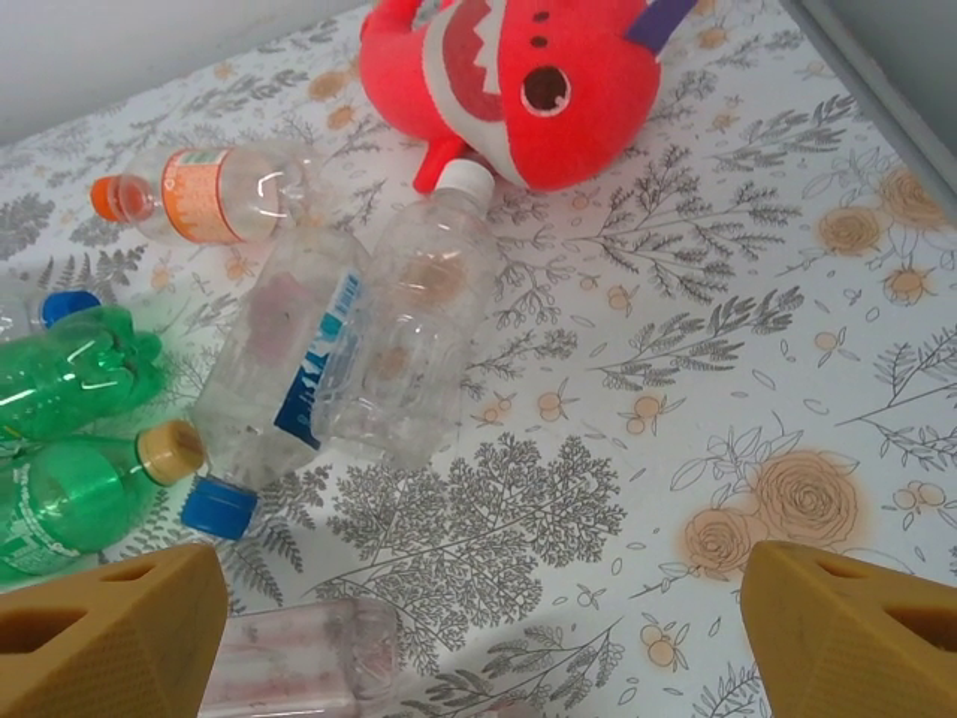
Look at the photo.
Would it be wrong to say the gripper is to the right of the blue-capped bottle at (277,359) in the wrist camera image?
No.
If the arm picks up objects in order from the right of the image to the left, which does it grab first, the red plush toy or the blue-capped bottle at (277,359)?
The red plush toy.
